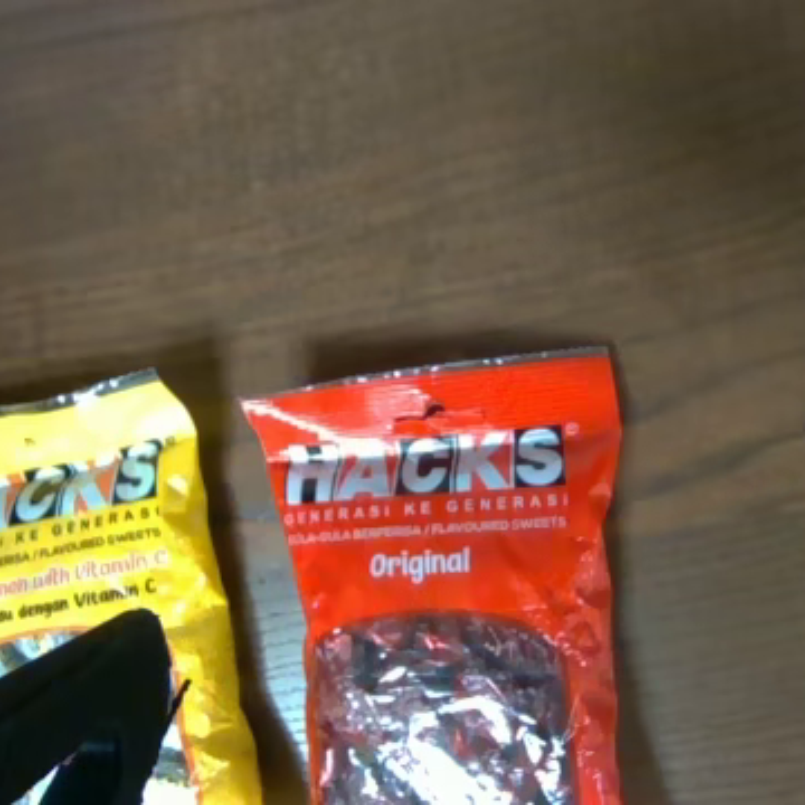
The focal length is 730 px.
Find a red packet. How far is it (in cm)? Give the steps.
Pixel: (443, 461)
Edge pixels: (306, 610), (606, 575)
Apparent span = √((606 − 306)² + (610 − 575)²) = 302 px
Physical span ≈ 9.1 cm
Depth = focal length × physical span / apparent span = 730 × 9.1 / 302 = 22.0 cm
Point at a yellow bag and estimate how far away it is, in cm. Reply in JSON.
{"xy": [52, 504], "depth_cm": 23.4}
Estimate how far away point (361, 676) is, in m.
0.214
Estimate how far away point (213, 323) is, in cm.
25.0
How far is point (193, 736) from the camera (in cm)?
22.6
